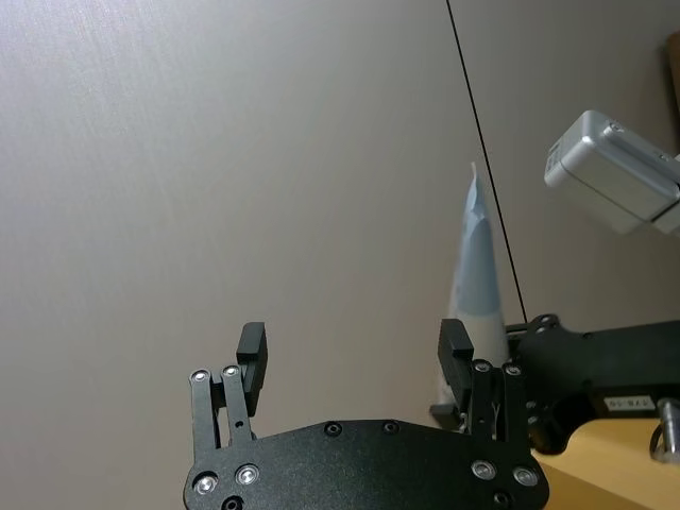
Does the surface at <216, 313> or the surface at <480, 242> sit farther from the camera? Answer: The surface at <216, 313>
Which has the larger distance to the camera, the surface at <338, 105> or the surface at <40, 374>? Answer: The surface at <338, 105>
Determine whether the surface at <389, 245> is located at a distance greater than 1000mm from the camera. Answer: No
For this image, determine the depth of the surface at <133, 51>. No need to be exact. Answer: 372mm
How far is the surface at <577, 86> from me, looking through this camera? No need to be exact. Answer: 627mm
If you measured straight from the surface at <40, 374> to the surface at <338, 105> with a ruler, what would you get? No need to be exact. Answer: 376mm
Measure how far the surface at <480, 242> and the surface at <577, 86> are from each other. No need to be exact. Answer: 569mm
